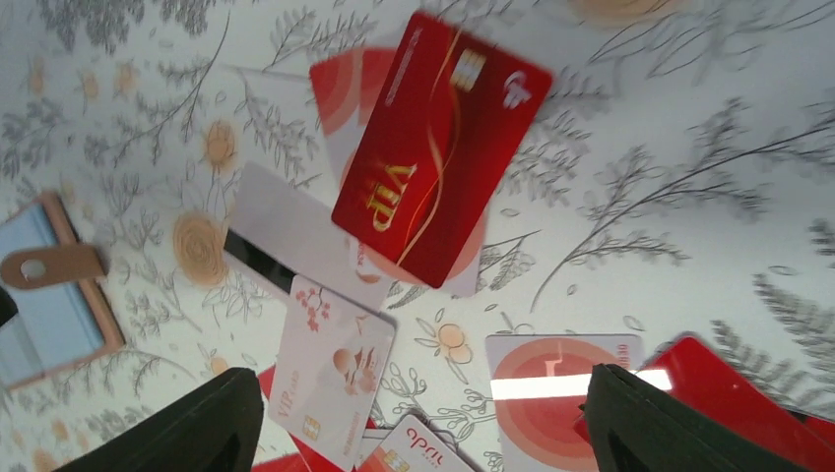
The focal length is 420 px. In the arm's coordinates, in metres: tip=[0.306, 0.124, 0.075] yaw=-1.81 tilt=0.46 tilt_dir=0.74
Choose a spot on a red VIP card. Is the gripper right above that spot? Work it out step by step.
Red VIP card: at (462, 95)
Going straight down, the gripper lands at: (499, 299)
Offset right in the picture ≈ -0.013 m
Offset up in the picture ≈ 0.072 m
Picture right, in the arm's axes = (cos(yaw), sin(yaw)) = (cos(-1.81), sin(-1.81)) = (-0.237, -0.972)
Picture up, in the arm's axes = (-sin(yaw), cos(yaw)) = (0.972, -0.237)
Move = offset right × picture right + offset up × picture up = -0.013 × (-0.237, -0.972) + 0.072 × (0.972, -0.237) = (0.073, -0.004) m
Goal = tip + move = (0.306, 0.124) + (0.073, -0.004) = (0.379, 0.120) m
Length of the move = √(0.073² + (-0.004)²) = 0.073 m
Lined up (within 0.02 m)? 0.073 ≥ 0.02, so no
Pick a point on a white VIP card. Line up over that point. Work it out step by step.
White VIP card: at (338, 339)
Going straight down, the gripper lands at: (499, 299)
Offset right in the picture ≈ -0.070 m
Offset up in the picture ≈ -0.027 m
Picture right, in the arm's axes = (cos(yaw), sin(yaw)) = (cos(-1.81), sin(-1.81)) = (-0.237, -0.972)
Picture up, in the arm's axes = (-sin(yaw), cos(yaw)) = (0.972, -0.237)
Move = offset right × picture right + offset up × picture up = -0.070 × (-0.237, -0.972) + (-0.027) × (0.972, -0.237) = (-0.010, 0.074) m
Goal = tip + move = (0.306, 0.124) + (-0.010, 0.074) = (0.296, 0.198) m
Length of the move = √((-0.010)² + 0.074²) = 0.075 m
Lined up before moving (within 0.02 m)? 0.075 ≥ 0.02, so no
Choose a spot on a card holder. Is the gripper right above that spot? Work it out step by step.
Card holder: at (59, 328)
Going straight down, the gripper lands at: (499, 299)
Offset right in the picture ≈ -0.274 m
Offset up in the picture ≈ -0.050 m
Picture right, in the arm's axes = (cos(yaw), sin(yaw)) = (cos(-1.81), sin(-1.81)) = (-0.237, -0.972)
Picture up, in the arm's axes = (-sin(yaw), cos(yaw)) = (0.972, -0.237)
Move = offset right × picture right + offset up × picture up = -0.274 × (-0.237, -0.972) + (-0.050) × (0.972, -0.237) = (0.016, 0.278) m
Goal = tip + move = (0.306, 0.124) + (0.016, 0.278) = (0.322, 0.402) m
Length of the move = √(0.016² + 0.278²) = 0.278 m
Lined up (within 0.02 m)? 0.278 ≥ 0.02, so no
